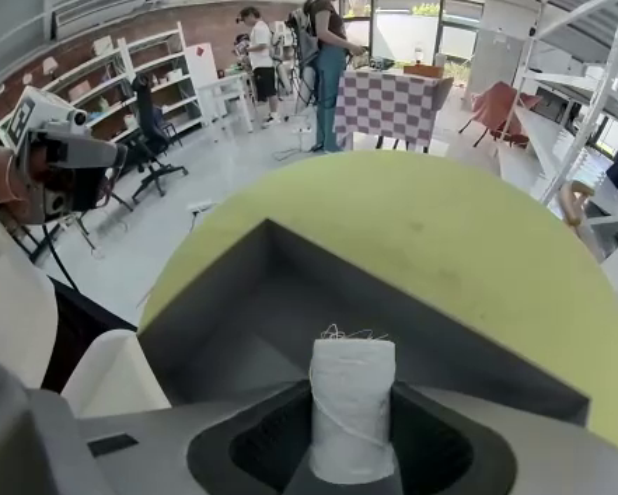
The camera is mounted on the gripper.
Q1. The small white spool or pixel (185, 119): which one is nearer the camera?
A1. The small white spool.

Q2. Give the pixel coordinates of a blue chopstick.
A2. Blue chopstick not visible.

